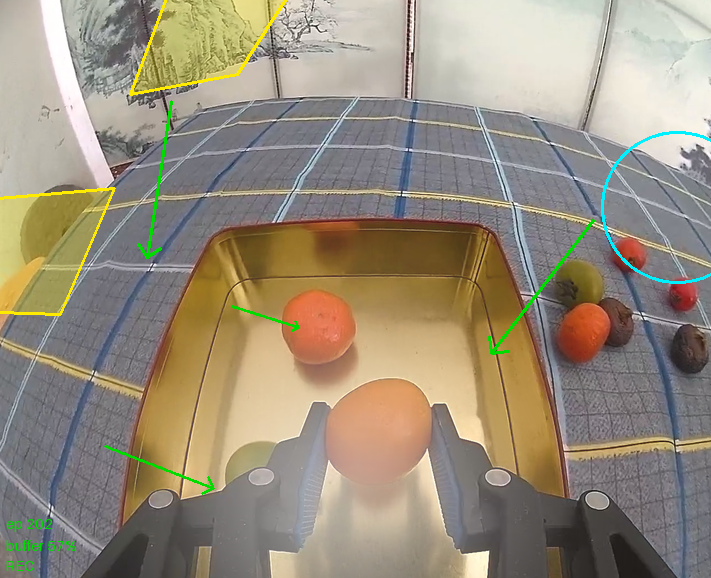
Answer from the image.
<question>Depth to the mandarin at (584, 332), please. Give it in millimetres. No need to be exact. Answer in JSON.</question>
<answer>{"result_mm": 162}</answer>
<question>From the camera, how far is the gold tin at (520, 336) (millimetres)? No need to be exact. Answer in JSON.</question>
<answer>{"result_mm": 151}</answer>
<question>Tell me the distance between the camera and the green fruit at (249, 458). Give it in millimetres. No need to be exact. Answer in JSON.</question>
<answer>{"result_mm": 124}</answer>
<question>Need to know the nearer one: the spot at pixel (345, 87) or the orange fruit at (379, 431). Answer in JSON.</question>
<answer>{"result": "orange fruit at (379, 431)"}</answer>
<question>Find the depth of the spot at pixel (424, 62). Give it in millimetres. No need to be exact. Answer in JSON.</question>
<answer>{"result_mm": 722}</answer>
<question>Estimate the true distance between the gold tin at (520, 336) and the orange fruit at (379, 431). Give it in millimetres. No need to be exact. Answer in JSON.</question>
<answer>{"result_mm": 94}</answer>
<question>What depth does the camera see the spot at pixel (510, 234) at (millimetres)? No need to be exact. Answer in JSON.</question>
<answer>{"result_mm": 265}</answer>
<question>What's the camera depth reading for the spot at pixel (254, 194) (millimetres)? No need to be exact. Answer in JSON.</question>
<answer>{"result_mm": 322}</answer>
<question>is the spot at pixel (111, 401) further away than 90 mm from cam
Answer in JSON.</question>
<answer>{"result": true}</answer>
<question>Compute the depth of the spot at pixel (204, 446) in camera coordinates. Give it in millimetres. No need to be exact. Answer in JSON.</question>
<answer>{"result_mm": 158}</answer>
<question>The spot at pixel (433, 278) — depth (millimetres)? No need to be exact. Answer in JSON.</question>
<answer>{"result_mm": 228}</answer>
